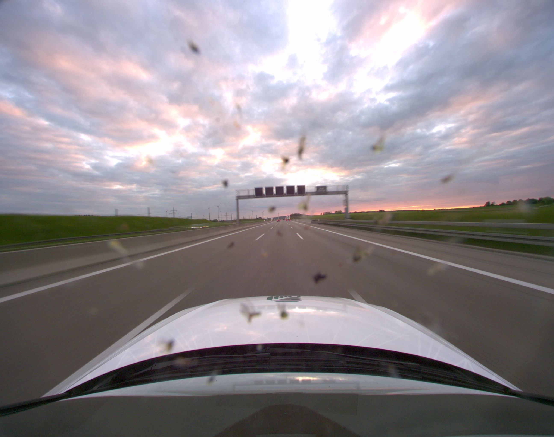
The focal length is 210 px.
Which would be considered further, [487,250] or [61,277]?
[487,250]

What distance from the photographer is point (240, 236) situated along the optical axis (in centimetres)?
2047

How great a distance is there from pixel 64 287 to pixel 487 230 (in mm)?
17194

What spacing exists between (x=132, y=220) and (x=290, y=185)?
3458 centimetres

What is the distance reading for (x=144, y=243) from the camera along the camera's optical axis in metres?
10.4

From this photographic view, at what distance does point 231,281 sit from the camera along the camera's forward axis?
18.1 feet

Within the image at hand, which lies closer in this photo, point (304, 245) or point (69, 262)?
point (69, 262)

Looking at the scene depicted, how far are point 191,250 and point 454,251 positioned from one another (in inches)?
502

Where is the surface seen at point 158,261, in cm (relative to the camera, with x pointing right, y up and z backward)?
(-492, -176, -832)

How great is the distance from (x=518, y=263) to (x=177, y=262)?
11775 millimetres

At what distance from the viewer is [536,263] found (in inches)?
256

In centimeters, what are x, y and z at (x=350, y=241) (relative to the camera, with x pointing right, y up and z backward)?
(478, -163, -1413)

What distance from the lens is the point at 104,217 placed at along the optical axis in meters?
39.9

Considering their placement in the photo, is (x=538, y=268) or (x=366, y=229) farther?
(x=366, y=229)

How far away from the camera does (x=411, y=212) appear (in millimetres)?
20340

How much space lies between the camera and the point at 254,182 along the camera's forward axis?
35905 mm

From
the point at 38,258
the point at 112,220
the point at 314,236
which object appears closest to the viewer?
the point at 38,258

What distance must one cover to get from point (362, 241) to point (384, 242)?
130cm

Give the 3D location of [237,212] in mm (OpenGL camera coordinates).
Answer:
(-7590, 886, -36733)

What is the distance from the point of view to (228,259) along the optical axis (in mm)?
8516

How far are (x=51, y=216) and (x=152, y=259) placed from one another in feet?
113

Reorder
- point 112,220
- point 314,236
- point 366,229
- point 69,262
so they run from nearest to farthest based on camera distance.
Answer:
1. point 69,262
2. point 314,236
3. point 366,229
4. point 112,220

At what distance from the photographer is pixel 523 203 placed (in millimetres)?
10856
